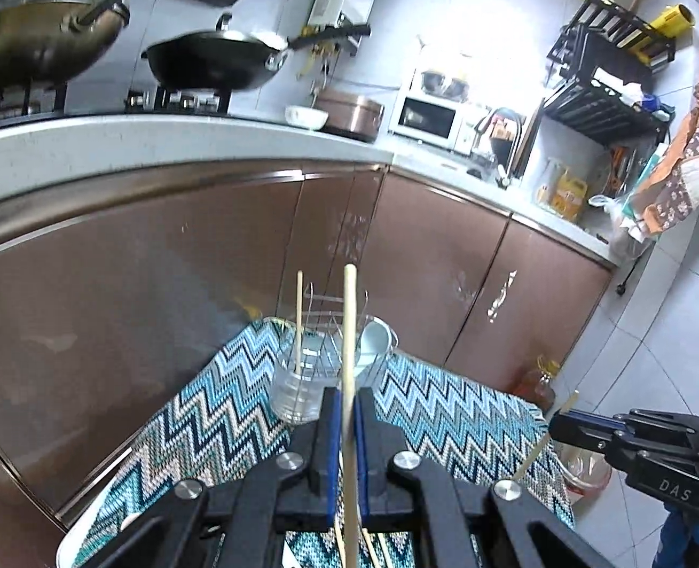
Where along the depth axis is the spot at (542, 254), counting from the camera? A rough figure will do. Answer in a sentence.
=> The camera is 99 centimetres from the spot at (542, 254).
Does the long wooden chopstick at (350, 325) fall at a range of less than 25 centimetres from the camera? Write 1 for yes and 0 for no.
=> 1
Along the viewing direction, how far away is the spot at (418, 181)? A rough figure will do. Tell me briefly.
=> About 107 centimetres from the camera.
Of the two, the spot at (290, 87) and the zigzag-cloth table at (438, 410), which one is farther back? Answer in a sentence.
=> I think the spot at (290, 87).
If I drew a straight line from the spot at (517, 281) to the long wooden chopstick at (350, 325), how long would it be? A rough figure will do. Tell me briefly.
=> 108 centimetres
